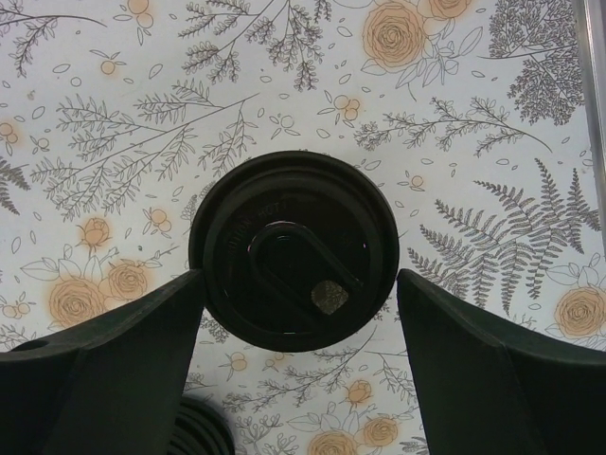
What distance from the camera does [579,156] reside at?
24.8 centimetres

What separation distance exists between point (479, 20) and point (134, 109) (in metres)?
0.224

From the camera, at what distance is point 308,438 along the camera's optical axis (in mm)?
287

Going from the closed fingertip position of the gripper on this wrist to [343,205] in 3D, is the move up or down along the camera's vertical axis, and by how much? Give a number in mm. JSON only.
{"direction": "up", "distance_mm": 29}

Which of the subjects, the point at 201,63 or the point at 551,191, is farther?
the point at 551,191

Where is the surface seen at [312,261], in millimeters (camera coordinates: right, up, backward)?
(4, -12, -149)

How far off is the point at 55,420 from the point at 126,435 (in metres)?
0.027

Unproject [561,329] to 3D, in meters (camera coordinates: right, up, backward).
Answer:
(0.192, -0.073, -0.274)

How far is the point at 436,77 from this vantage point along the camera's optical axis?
0.775 feet

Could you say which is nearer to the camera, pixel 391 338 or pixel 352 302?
pixel 352 302

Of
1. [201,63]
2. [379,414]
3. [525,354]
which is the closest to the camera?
[525,354]

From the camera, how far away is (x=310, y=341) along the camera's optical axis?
0.158 metres

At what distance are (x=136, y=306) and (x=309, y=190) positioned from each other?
73 mm

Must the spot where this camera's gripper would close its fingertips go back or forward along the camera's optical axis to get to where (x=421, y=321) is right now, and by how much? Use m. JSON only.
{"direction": "back", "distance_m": 0.031}

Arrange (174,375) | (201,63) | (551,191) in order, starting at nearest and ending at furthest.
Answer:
1. (174,375)
2. (201,63)
3. (551,191)

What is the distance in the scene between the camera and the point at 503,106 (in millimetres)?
241

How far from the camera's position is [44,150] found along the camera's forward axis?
23.9cm

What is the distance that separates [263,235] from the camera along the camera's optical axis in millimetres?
144

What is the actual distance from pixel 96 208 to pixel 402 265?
21.3 cm

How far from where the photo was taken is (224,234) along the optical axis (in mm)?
146

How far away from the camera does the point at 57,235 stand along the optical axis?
25.0 centimetres

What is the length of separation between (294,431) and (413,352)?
0.199 meters

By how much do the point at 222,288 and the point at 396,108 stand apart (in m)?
0.164

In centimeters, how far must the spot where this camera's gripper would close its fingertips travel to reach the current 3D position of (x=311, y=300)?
1.1

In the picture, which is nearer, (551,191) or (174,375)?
(174,375)

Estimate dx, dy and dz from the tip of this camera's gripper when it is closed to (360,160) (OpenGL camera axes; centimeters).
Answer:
(3.9, 6.6, -9.6)

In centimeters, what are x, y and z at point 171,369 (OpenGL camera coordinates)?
(-4.0, -4.2, -11.3)
